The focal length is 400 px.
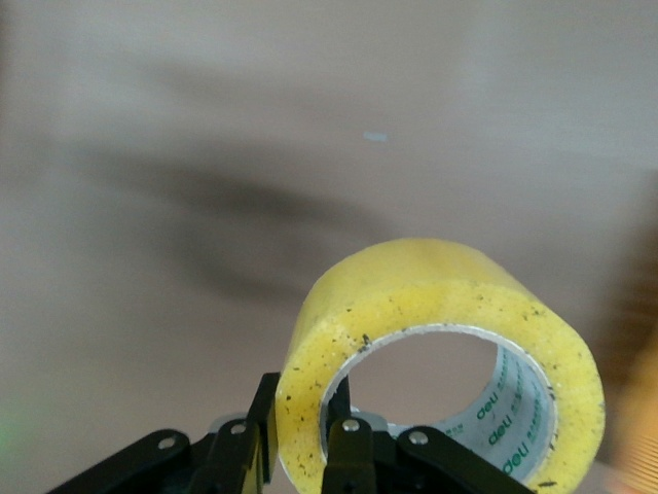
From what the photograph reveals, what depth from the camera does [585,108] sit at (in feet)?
1.07

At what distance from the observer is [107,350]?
458 millimetres

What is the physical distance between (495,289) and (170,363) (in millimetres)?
419

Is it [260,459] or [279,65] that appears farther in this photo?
[279,65]

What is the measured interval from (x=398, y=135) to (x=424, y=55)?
6.9 centimetres

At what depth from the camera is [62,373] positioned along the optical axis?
0.47 m

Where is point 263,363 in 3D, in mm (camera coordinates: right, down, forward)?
(-74, 125, 432)

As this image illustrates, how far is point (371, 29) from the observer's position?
1.109 feet

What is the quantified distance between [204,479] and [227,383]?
1.246 feet

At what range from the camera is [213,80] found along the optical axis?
369 millimetres

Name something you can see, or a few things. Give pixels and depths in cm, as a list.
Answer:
- tape (442, 340): 39.5 cm

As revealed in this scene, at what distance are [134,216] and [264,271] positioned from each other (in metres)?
0.15

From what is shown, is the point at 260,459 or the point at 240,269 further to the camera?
the point at 240,269

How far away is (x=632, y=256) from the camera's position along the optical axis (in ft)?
1.14

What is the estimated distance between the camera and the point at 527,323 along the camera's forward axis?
124 millimetres

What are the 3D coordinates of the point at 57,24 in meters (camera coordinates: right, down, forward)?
(-0.262, -0.214, 0.377)

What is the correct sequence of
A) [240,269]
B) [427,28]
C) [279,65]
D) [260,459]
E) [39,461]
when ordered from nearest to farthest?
[260,459] → [427,28] → [279,65] → [240,269] → [39,461]

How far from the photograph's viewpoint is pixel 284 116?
367mm
